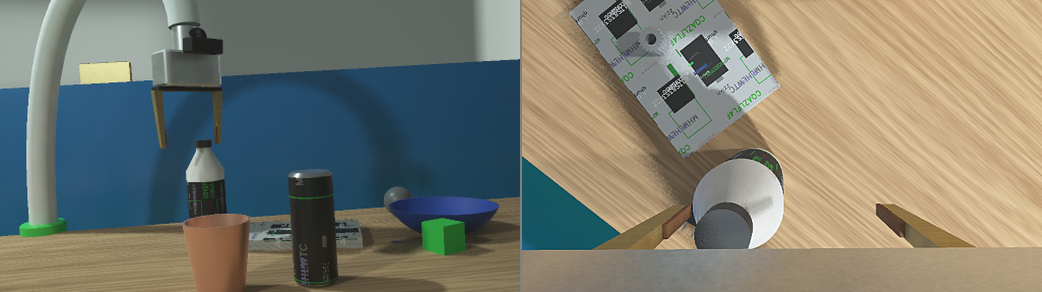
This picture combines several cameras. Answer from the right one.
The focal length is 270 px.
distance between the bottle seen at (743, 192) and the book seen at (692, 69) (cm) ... 18.1
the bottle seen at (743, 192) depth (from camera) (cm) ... 16.8
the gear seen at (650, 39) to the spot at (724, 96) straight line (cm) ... 9.5
